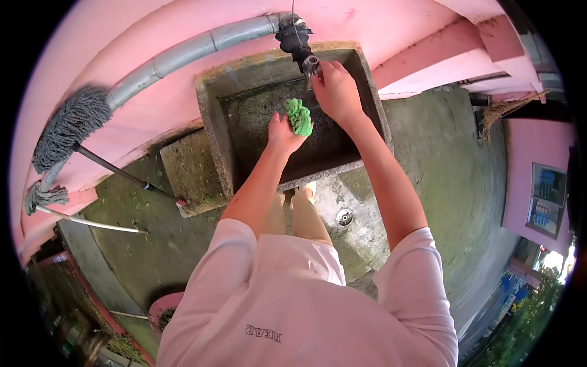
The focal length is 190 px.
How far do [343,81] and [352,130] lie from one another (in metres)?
0.081

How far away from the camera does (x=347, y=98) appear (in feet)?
0.838

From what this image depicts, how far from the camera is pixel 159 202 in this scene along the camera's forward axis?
1228 mm

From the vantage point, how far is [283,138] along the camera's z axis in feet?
1.365

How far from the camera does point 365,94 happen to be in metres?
0.604

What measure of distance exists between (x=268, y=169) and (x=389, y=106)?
140.8 centimetres

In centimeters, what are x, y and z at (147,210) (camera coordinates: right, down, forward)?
(-125.2, 18.1, 122.4)

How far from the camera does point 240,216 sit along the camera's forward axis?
32.1 centimetres

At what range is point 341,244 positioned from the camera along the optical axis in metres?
1.592

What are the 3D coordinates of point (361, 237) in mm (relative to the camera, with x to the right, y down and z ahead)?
(577, 431, 1550)

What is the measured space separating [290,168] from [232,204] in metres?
0.387

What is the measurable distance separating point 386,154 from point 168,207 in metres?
1.543

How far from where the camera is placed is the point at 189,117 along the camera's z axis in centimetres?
85.1

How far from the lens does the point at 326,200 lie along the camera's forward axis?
1.425 metres

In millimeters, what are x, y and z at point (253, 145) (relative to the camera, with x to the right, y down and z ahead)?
(-179, -184, 768)

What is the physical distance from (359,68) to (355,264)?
5.456ft

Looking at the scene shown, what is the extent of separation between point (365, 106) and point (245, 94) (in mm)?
501

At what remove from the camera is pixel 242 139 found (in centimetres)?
75.9
